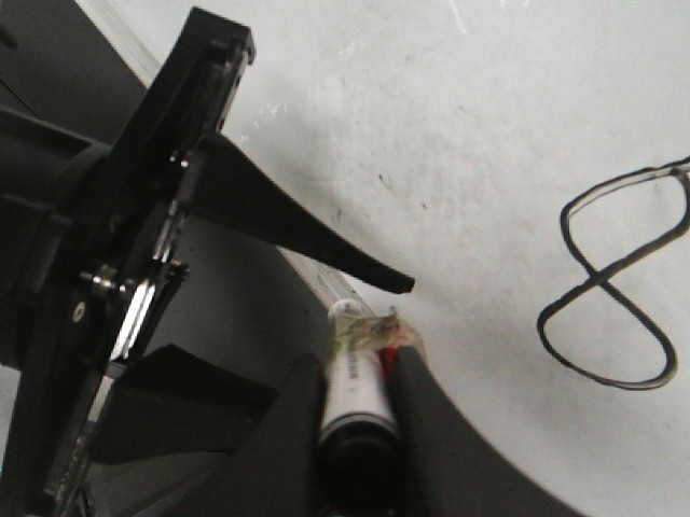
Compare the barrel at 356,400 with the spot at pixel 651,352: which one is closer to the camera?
The barrel at 356,400

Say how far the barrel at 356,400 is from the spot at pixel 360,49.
~18.4 centimetres

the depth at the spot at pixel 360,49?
~23.5 centimetres

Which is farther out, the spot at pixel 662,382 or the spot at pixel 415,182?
The spot at pixel 415,182

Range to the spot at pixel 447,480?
~6.6 centimetres

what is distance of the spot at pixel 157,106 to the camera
~14.2 centimetres

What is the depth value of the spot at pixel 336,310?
~16.2 centimetres

